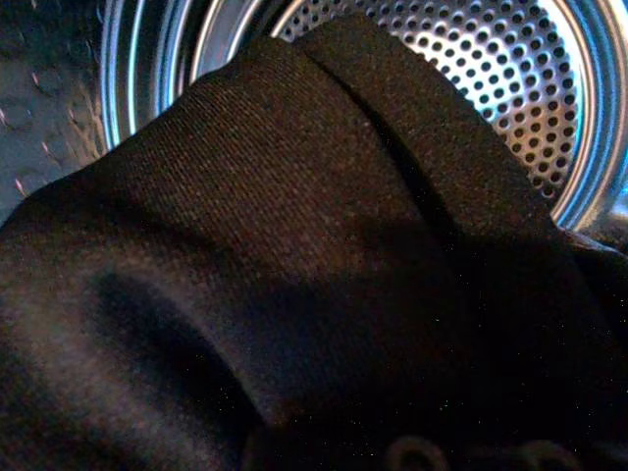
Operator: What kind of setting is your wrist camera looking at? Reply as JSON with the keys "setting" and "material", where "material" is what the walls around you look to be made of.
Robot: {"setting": "inside the drum of a laundry machine", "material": "metal"}
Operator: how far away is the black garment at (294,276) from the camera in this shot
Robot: 5.6 centimeters from the camera.
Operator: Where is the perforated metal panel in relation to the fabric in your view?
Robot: The perforated metal panel is behind the fabric.
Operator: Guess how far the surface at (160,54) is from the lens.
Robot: Depth: 36.3 centimeters.
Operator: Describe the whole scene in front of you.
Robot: A dark piece of cloth fills most of the view, with soft folds and a raised edge near the top. Behind it is the shiny metal interior of a laundry machine drum, with curved ridges and a round panel full of small holes. The lower part of the view is in deep shadow.
